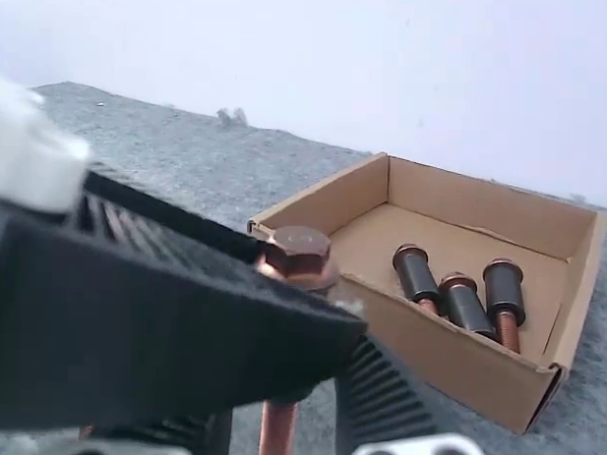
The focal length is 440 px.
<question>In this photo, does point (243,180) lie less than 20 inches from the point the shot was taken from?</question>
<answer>Yes.</answer>
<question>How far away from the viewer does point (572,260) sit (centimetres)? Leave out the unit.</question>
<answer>27.4</answer>
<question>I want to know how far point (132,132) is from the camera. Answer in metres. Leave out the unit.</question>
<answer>0.471</answer>
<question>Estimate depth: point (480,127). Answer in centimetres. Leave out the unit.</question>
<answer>39.1</answer>
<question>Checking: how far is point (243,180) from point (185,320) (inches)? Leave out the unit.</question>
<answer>12.5</answer>
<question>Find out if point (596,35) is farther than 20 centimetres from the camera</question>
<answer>Yes.</answer>
